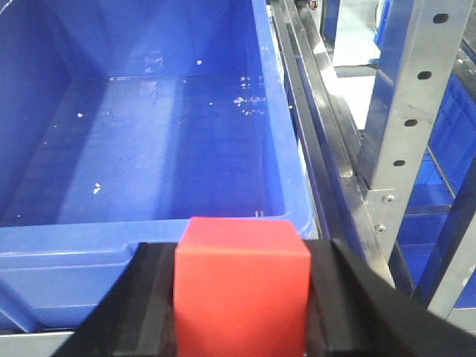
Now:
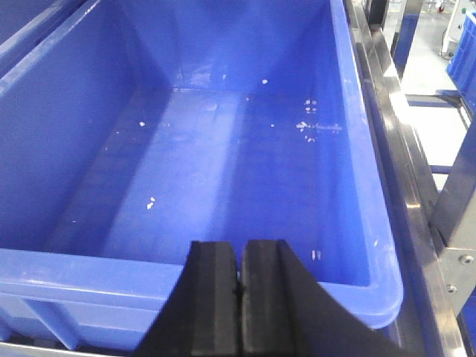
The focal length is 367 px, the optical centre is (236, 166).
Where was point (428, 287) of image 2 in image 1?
[356, 226]
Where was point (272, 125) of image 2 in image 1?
[210, 103]
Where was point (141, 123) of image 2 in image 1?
[79, 115]
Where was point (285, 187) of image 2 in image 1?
[226, 159]
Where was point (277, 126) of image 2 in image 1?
[215, 103]
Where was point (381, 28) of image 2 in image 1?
[307, 4]
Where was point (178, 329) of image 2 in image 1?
on the gripper
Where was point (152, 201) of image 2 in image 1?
[97, 187]
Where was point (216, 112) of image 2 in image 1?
[155, 96]
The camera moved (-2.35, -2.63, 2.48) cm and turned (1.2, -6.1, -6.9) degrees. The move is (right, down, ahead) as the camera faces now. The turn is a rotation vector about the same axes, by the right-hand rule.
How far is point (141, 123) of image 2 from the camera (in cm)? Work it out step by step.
Same point in image 1: (79, 115)
Lens distortion: small
Corrected for the turn = (79, 115) rotated by (-1.2, 6.1, 6.9) degrees = (130, 109)
Parallax in y = 109 - 123 = -14 px
Pixels from centre = 109 - 166 = -57 px
Depth = (focal length * move down - pixels from centre * move ahead) / parallax = (367 * (-2.63) - (-57) * 2.48) / (-14) = (-965.21 - (-141.36)) / (-14) = -823.85 / (-14) = 58.8 cm
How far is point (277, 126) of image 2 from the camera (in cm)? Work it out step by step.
Same point in image 1: (215, 103)
Lens distortion: small
Corrected for the turn = (215, 103) rotated by (-1.2, 6.1, 6.9) degrees = (261, 111)
Parallax in x = 261 - 277 = -16 px
Pixels from centre = 261 - 236 = 25 px
Depth = (focal length * move right - pixels from centre * move ahead) / parallax = (367 * (-2.35) - 25 * 2.48) / (-16) = (-862.45 - 62) / (-16) = -924.45 / (-16) = 57.8 cm
